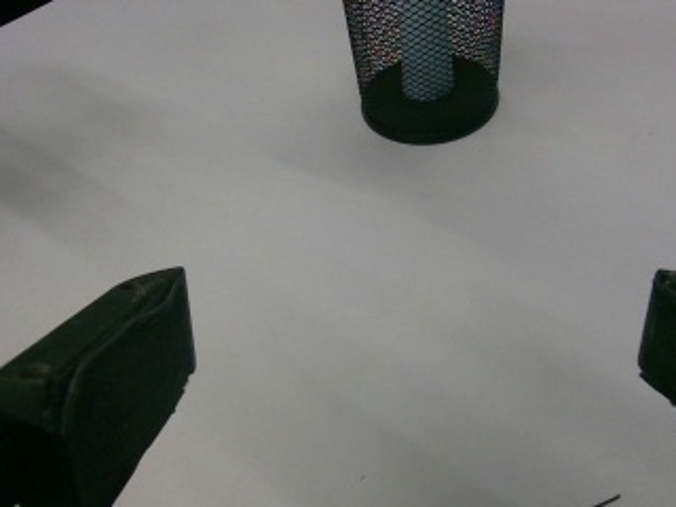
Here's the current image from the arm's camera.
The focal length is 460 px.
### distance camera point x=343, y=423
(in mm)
approx. 169 mm

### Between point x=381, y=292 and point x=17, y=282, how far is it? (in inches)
approx. 7.5 in

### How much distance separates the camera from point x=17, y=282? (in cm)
approx. 24.9 cm

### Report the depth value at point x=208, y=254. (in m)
approx. 0.235 m

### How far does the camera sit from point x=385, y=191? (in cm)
approx. 23.8 cm

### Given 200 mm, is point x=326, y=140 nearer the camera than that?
no

